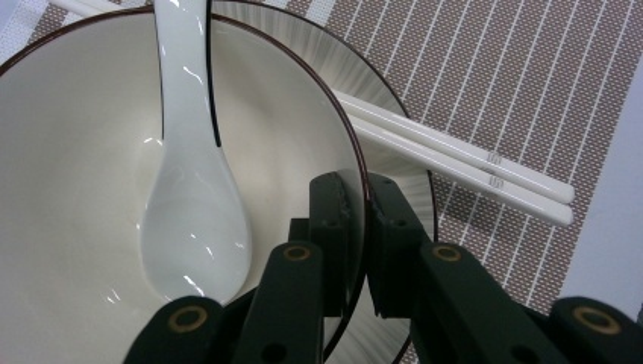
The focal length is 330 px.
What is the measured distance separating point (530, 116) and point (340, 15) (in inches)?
4.20

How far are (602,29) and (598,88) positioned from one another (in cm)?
3.1

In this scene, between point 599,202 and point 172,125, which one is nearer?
point 172,125

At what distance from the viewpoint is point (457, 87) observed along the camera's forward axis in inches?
6.41

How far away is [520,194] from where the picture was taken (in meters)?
0.120

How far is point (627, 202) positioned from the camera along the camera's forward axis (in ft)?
0.514

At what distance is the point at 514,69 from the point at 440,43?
0.039m

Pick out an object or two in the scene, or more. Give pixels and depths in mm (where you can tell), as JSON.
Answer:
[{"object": "bowl", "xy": [69, 188], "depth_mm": 100}, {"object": "white spoon", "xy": [193, 197]}]

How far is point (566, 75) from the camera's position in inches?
6.42

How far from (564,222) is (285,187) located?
0.103 metres

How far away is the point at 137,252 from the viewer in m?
0.120

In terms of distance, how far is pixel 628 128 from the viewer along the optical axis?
0.526ft

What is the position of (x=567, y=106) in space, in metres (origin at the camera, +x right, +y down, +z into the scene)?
(0.122, -0.037, 0.161)

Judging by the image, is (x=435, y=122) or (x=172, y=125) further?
(x=435, y=122)

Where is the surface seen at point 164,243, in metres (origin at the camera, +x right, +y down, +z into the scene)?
(-0.053, 0.021, 0.111)

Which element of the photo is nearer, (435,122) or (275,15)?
(275,15)

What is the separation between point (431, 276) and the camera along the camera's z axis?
0.208ft

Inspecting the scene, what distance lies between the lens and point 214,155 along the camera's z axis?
90 millimetres
